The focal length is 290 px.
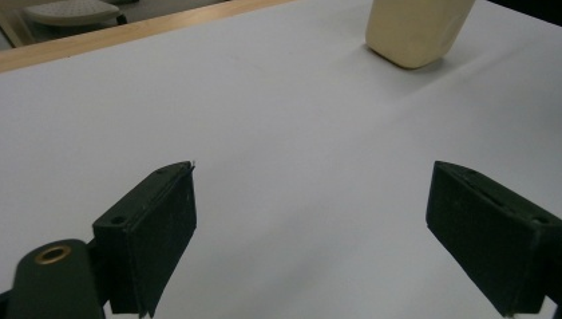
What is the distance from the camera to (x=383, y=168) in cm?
22.8

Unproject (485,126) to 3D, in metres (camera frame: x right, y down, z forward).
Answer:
(0.189, -0.030, 0.266)

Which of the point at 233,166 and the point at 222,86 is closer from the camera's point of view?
the point at 233,166

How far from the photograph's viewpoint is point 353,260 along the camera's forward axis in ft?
0.582

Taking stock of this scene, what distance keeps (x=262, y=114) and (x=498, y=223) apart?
213 mm

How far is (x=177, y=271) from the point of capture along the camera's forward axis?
0.168m

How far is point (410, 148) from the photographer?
0.800ft

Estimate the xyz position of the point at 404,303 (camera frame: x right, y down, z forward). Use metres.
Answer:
(0.070, 0.081, 0.162)

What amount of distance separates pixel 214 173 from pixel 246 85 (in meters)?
0.115

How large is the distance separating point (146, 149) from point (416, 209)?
0.209 m

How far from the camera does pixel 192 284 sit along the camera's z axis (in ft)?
0.538

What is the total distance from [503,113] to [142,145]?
33.4 centimetres

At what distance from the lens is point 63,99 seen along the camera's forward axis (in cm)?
26.5

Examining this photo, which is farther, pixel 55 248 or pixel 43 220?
pixel 43 220

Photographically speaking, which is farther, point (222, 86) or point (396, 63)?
point (396, 63)

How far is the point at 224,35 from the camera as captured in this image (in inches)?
14.09

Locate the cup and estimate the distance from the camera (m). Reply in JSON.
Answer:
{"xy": [416, 30], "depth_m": 0.289}

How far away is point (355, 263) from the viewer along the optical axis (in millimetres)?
176
